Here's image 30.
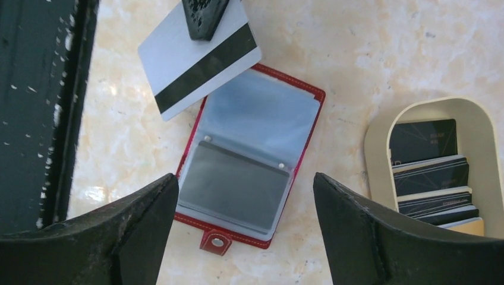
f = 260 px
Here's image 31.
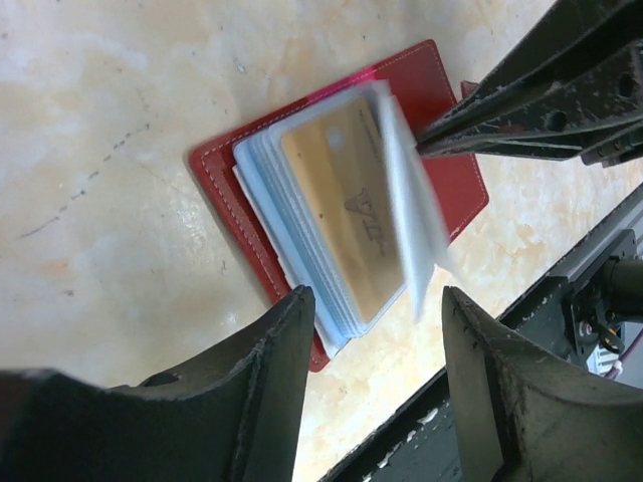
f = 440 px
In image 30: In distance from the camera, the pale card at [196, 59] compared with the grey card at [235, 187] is closer.
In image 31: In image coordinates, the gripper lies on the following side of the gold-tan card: right.
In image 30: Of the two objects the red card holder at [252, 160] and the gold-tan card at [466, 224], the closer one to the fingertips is the red card holder.
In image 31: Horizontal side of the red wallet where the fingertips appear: left
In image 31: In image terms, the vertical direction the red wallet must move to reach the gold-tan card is down.
